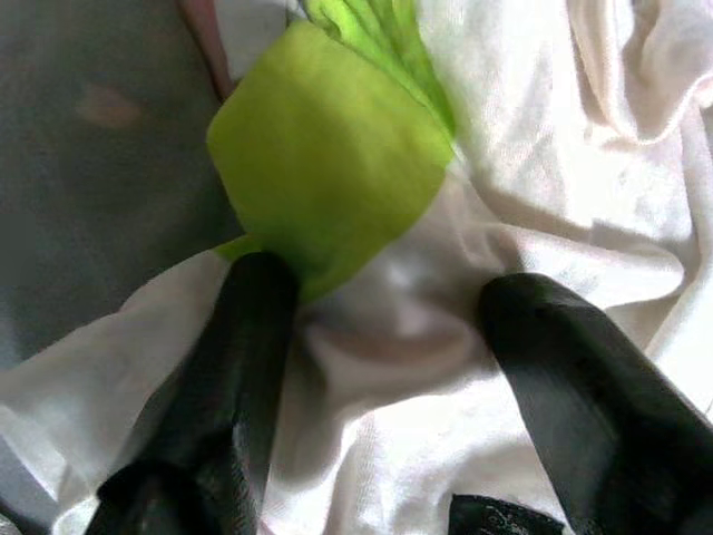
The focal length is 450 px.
Input: how far is the point at (466, 148) from the point at (414, 502) in real life
I need it in mm.
Output: 78 millimeters.
Input: Measure how far the point at (342, 184) and the point at (350, 406) are from each other. I need it in mm.
Output: 44 millimeters.
Input: At which pixel can you see a white cloth, and how far away, in mm? If it isn't there, say NOT_FOUND.
Output: (446, 380), 92 millimeters
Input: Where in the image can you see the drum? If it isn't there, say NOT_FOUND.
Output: NOT_FOUND
Input: From where this photo was taken, how far away is the green cloth located at (323, 156)? I need it in mm. If it isn't there, say NOT_FOUND.
Output: 92 millimeters.
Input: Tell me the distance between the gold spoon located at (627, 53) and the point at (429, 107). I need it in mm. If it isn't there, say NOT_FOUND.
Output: NOT_FOUND
